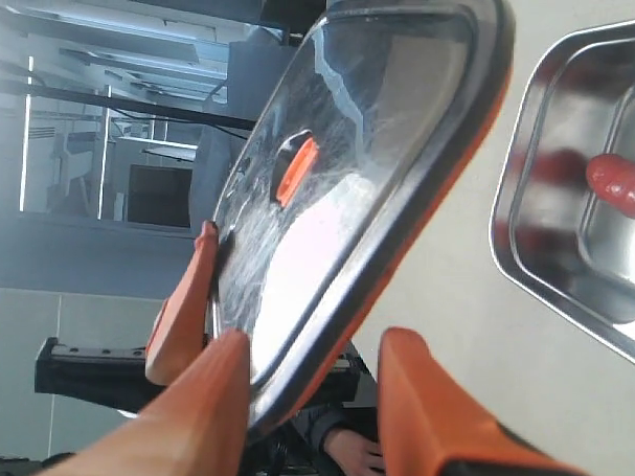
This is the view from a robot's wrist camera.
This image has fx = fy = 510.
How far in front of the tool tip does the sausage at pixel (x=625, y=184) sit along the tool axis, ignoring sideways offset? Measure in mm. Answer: Around 179 millimeters
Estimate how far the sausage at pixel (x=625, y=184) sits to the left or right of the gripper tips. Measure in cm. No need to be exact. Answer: Right: 17 centimeters
